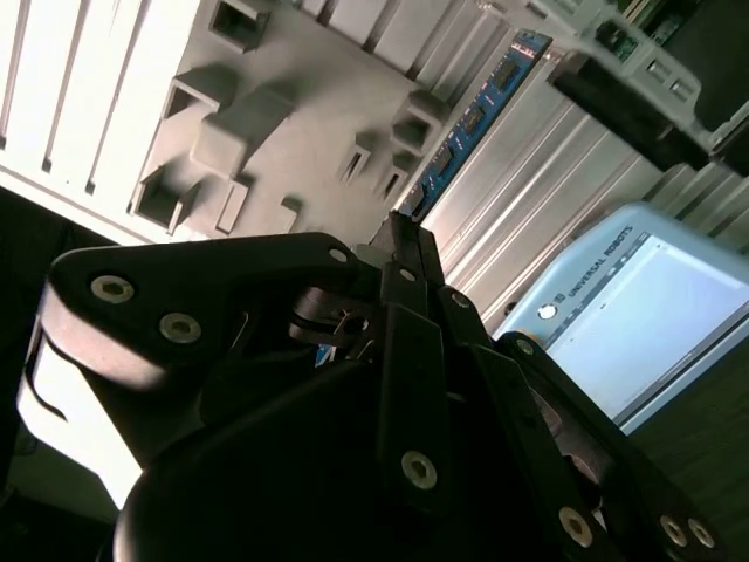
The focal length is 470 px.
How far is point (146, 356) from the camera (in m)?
0.07
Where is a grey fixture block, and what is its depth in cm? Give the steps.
Location: (208, 84)
Opposite edges: (168, 93), (237, 85)
Size in pixels = sqrt((237 - 168)**2 + (93 - 85)**2) = 69 px
Physical size ~ 5.4 cm
Distance = focal length * physical size / size in pixels = 470 * 5.4 / 69 = 36.8 cm
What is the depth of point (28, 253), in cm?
134.7
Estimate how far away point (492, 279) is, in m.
0.47
